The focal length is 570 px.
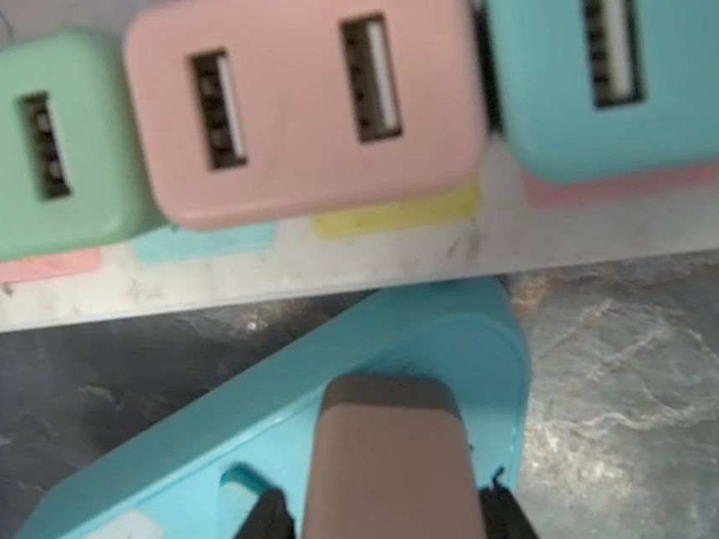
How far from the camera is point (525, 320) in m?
0.141

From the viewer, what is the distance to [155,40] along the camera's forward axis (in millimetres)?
66

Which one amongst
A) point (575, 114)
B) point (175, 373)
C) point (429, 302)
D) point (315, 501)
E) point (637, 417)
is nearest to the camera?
point (575, 114)

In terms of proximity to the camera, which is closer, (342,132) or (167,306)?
(342,132)

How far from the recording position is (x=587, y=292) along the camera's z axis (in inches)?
5.34

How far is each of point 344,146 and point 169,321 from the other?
115mm

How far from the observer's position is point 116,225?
0.241ft

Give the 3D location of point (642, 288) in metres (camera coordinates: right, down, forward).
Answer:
(0.067, 0.003, 0.133)

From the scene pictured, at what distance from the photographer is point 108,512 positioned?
5.01 inches

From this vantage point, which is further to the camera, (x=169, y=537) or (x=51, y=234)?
(x=169, y=537)

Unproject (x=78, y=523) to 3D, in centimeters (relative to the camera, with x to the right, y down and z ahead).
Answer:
(-6.0, 5.0, 13.1)

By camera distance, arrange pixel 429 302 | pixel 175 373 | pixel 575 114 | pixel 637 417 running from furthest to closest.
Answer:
pixel 175 373, pixel 637 417, pixel 429 302, pixel 575 114

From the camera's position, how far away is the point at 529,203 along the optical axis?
0.341 feet

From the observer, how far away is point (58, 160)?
0.075 meters

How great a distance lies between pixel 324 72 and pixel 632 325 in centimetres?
10.6

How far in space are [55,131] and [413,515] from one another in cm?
6.7

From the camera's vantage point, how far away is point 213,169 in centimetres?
6.8

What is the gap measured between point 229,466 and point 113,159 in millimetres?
68

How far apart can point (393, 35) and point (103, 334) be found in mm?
140

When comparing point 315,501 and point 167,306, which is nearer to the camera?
point 315,501

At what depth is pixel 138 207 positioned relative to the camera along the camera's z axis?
7.3cm

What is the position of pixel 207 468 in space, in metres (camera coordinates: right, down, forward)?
(-0.030, 0.036, 0.119)

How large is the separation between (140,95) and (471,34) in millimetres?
40
